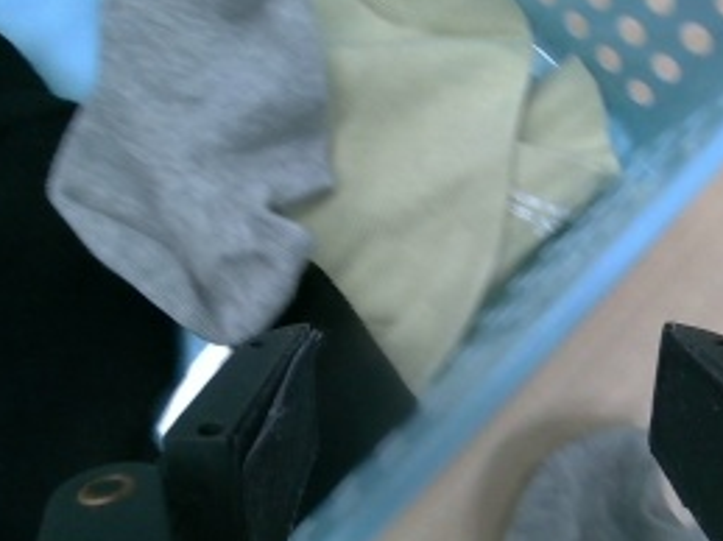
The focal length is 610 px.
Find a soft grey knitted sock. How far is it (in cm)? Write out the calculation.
Pixel: (194, 146)
Opposite edges: (78, 113), (326, 189)
Span in the image = √((326 − 78)² + (189 − 113)²) = 259 px
Real span ≈ 7.6 cm
Depth = focal length × real span / span in the image = 610 × 7.6 / 259 = 17.9 cm
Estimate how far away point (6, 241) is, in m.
0.172
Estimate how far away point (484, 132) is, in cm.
18.6
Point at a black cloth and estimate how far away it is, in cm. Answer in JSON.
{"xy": [6, 349], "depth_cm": 17.4}
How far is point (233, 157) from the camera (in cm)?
18.2
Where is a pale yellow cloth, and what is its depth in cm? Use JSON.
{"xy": [428, 54], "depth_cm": 19.3}
